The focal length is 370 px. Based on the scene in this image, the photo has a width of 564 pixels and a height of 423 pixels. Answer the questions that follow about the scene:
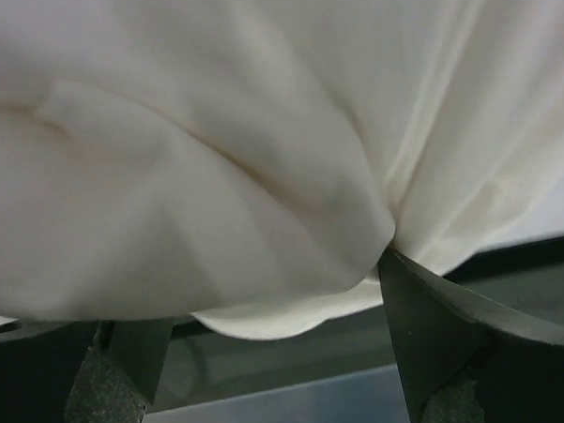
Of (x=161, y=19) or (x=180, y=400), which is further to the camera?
(x=180, y=400)

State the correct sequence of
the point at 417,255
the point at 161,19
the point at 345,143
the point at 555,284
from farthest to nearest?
the point at 555,284 → the point at 417,255 → the point at 345,143 → the point at 161,19

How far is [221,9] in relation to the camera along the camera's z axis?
90 millimetres

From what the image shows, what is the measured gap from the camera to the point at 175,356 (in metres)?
0.23

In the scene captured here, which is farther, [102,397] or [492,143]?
[492,143]

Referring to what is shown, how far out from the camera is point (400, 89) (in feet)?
0.36

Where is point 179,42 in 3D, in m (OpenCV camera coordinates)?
(-0.026, -0.043, 0.093)

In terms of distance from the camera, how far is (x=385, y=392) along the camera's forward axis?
1.123ft

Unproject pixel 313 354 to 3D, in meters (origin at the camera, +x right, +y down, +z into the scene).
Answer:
(0.022, 0.099, 0.254)

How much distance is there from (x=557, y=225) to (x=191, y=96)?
0.638 feet

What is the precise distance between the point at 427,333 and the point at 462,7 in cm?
8.9

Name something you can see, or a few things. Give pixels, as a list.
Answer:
- white cloth (210,173)

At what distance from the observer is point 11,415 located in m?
0.06

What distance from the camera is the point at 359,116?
114 mm

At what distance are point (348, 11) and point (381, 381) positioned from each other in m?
0.31

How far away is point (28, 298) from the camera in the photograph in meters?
0.09

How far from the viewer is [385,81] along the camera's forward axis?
107 mm

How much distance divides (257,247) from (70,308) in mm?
52
